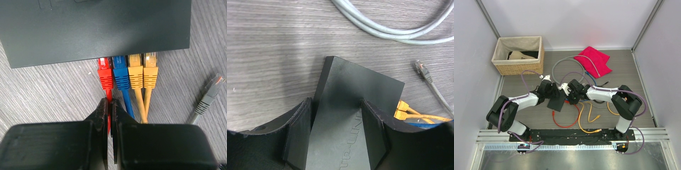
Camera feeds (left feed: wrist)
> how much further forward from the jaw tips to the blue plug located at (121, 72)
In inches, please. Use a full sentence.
Only counting the approach direction, the blue plug located at (121, 72) is forward of the fingertip plane by 0.3 inches.
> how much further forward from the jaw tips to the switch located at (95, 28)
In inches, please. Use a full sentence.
Only counting the approach direction, the switch located at (95, 28) is forward of the fingertip plane by 0.9 inches.
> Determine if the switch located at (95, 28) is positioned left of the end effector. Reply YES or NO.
YES.
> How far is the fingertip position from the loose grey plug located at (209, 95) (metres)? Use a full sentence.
The straight-line distance between the gripper tips and the loose grey plug located at (209, 95) is 0.095 metres.
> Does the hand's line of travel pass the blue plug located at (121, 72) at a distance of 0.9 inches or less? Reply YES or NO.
NO.
